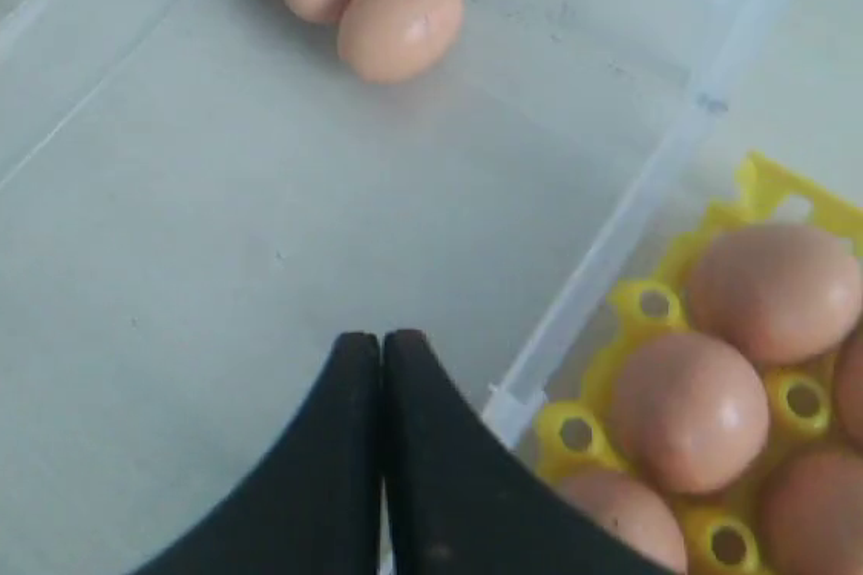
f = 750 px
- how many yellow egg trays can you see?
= there is one yellow egg tray.
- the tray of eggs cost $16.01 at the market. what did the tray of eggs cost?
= $16.01
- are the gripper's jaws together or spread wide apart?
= together, nearly touching
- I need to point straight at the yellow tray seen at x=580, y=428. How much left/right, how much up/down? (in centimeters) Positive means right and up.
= (6.5, -8.3)
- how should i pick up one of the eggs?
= gently, with a light grip so it doesn't crack
